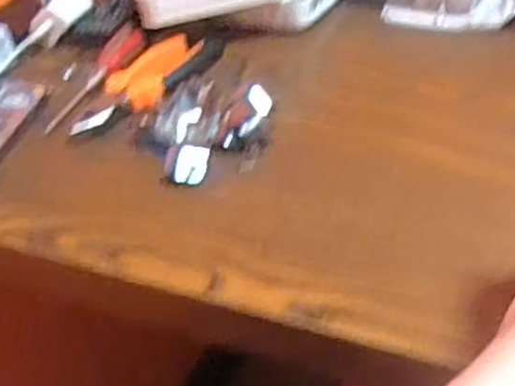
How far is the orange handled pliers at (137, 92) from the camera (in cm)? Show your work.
Edge pixels: (73, 137), (211, 38)
Actual span across the line of sight ~ 13.3 cm
Span in the image = sqrt((211 - 73)**2 + (137 - 38)**2) = 170 px
Focal length ~ 750 px
Depth = focal length * actual span / span in the image = 750 * 13.3 / 170 = 58.7 cm
